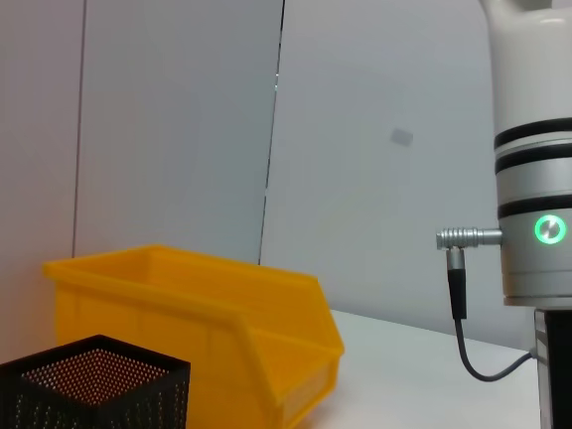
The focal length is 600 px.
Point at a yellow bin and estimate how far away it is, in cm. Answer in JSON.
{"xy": [218, 334], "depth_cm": 43.6}
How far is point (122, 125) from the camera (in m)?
0.607
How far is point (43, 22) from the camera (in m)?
0.498
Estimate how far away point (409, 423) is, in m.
0.554
